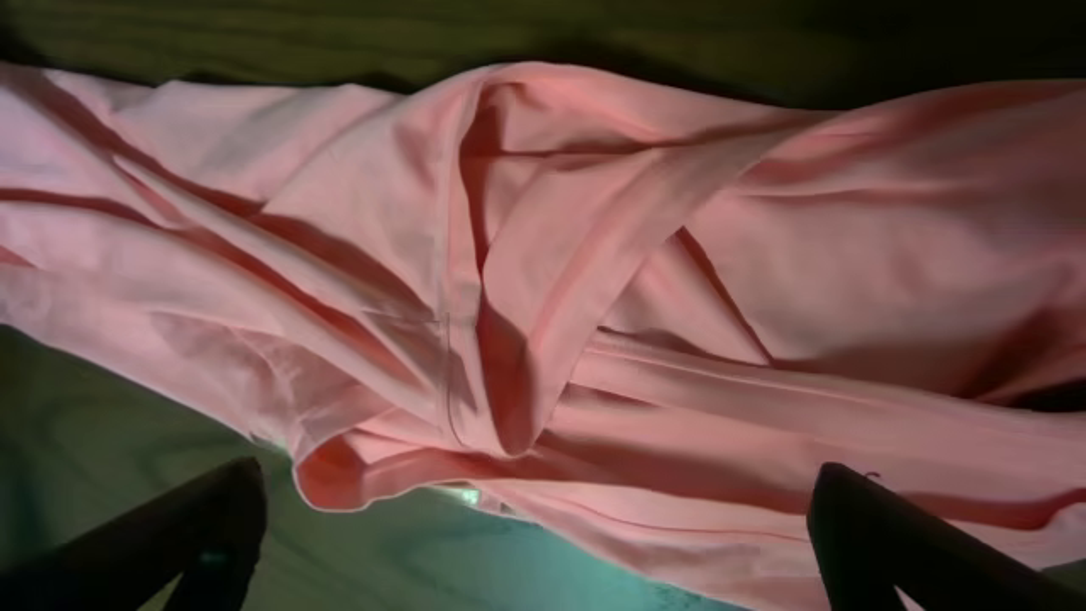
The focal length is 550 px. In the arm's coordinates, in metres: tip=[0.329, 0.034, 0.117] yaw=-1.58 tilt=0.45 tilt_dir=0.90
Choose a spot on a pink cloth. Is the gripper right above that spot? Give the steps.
Pink cloth: at (601, 294)
Going straight down, the gripper lands at: (650, 354)
Error right in the image ~ -0.019 m
Error up in the image ~ 0.020 m
Image right, in the arm's axes = (cos(yaw), sin(yaw)) = (cos(-1.58), sin(-1.58)) = (-0.009, -1.000)
Image up, in the arm's axes = (-sin(yaw), cos(yaw)) = (1.000, -0.009)
Move = error right * image right + error up * image up = -0.019 * (-0.009, -1.000) + 0.020 * (1.000, -0.009) = (0.020, 0.019) m
New position = tip + move = (0.329, 0.034) + (0.020, 0.019) = (0.349, 0.053) m
Distance to move = sqrt(0.020**2 + 0.019**2) = 0.028 m
Lined up (within 0.02 m)? 0.028 >= 0.02, so no
